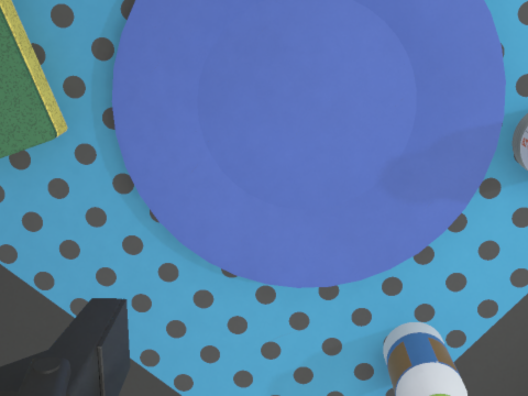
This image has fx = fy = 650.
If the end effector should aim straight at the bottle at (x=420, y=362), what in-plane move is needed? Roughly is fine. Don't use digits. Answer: eight centimetres to the right; fifteen centimetres down
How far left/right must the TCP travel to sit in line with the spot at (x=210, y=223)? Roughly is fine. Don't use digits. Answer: six centimetres to the left
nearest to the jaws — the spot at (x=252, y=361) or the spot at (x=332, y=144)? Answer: the spot at (x=332, y=144)
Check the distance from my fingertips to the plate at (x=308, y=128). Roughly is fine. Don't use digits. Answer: twenty-eight centimetres
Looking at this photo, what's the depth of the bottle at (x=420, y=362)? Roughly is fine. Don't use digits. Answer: forty-one centimetres
